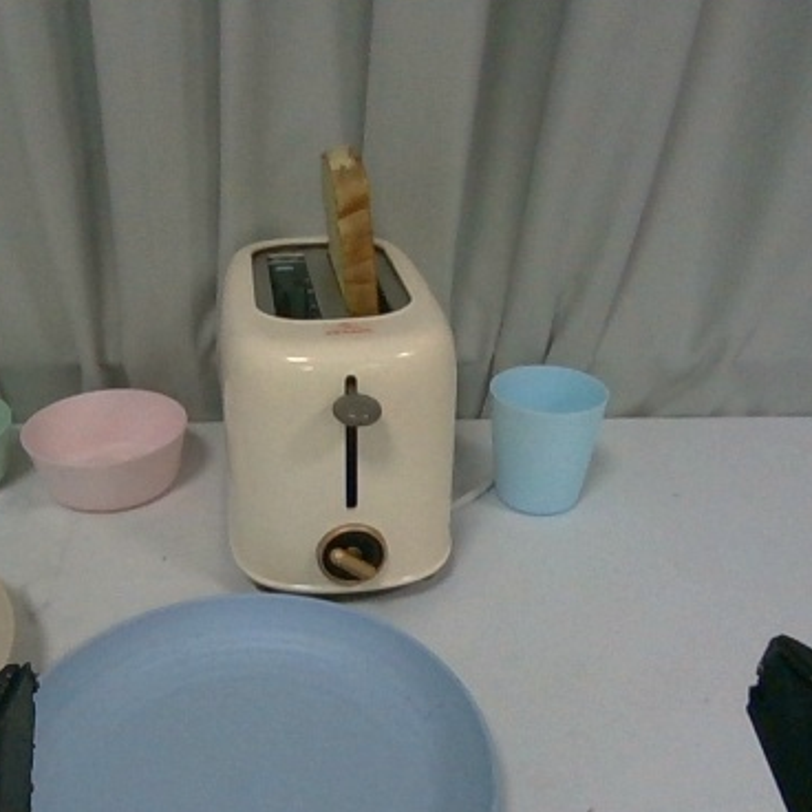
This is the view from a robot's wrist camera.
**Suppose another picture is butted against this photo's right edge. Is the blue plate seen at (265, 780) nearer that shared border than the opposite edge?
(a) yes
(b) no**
(b)

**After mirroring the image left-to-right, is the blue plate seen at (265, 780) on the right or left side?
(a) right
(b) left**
(a)

